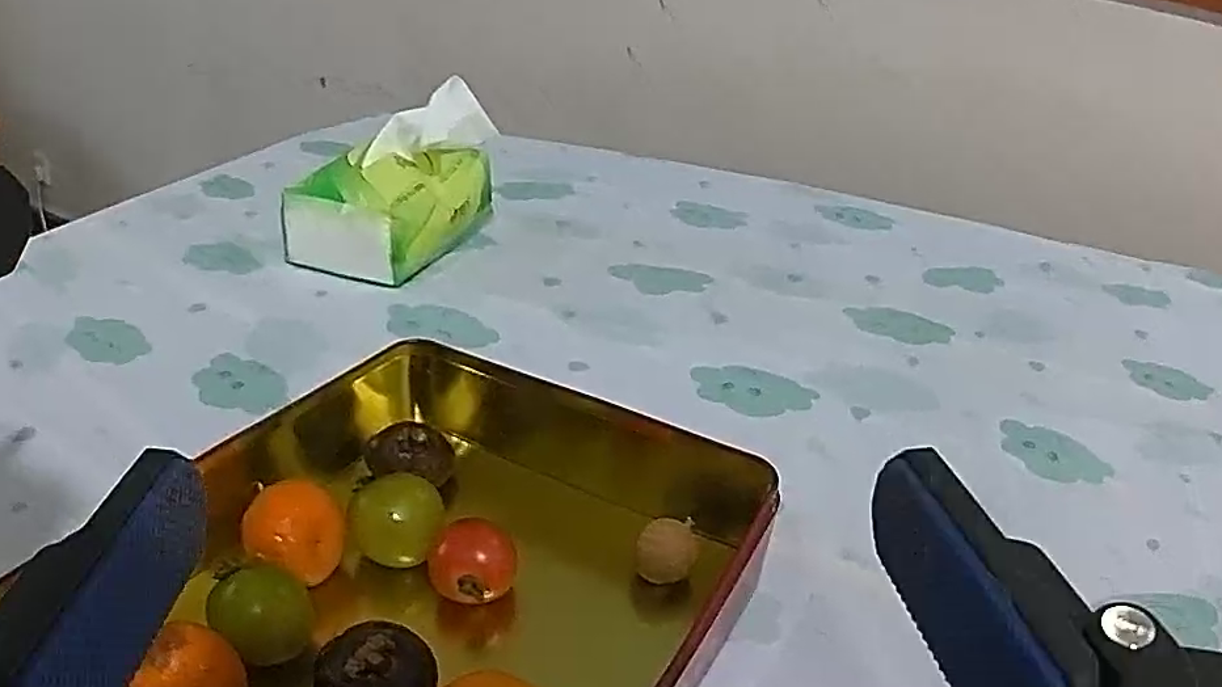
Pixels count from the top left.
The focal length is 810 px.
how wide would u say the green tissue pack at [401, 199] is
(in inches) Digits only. 3.7
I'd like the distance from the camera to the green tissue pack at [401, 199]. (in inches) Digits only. 20.1
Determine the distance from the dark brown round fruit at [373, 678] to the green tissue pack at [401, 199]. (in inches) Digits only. 13.4
